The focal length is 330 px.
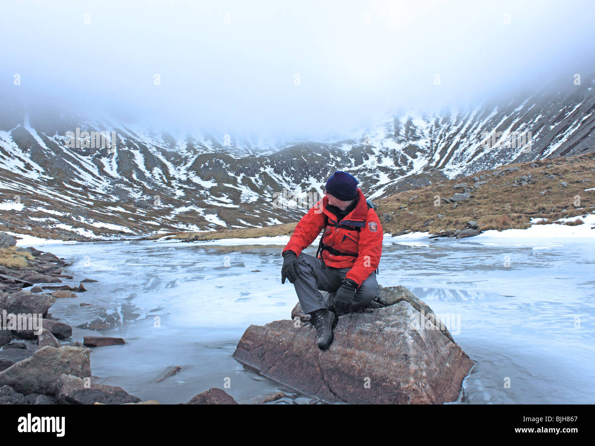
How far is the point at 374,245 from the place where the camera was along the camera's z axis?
4.33 meters

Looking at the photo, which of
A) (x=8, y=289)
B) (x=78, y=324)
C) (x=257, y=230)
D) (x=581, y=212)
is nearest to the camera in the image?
(x=78, y=324)

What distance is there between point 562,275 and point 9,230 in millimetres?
67795

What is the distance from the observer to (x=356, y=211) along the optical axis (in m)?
4.49

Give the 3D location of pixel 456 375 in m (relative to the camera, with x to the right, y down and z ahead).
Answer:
(1.83, 1.76, 3.81)

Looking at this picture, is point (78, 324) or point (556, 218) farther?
point (556, 218)

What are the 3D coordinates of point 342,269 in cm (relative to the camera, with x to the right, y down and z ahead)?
(66, 68, 478)

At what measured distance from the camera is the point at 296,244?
4.60 metres

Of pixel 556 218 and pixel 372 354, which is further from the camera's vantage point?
pixel 556 218

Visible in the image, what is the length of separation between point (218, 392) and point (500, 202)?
1270 inches

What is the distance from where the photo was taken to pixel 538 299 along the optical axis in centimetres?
719

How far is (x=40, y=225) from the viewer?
2625 inches

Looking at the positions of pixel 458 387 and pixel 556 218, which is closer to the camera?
pixel 458 387

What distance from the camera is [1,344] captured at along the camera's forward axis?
488cm

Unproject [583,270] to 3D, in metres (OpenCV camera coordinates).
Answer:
(8.60, 1.43, 9.94)

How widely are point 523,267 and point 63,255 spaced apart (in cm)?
3272

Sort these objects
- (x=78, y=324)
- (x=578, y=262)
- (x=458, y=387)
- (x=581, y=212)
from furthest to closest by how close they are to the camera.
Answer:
(x=581, y=212), (x=578, y=262), (x=78, y=324), (x=458, y=387)

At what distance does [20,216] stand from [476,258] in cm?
8344

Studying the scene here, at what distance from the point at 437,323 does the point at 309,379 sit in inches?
73.1

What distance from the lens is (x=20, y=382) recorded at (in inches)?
130

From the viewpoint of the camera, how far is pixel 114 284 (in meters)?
12.0

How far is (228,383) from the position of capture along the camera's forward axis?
3957 millimetres
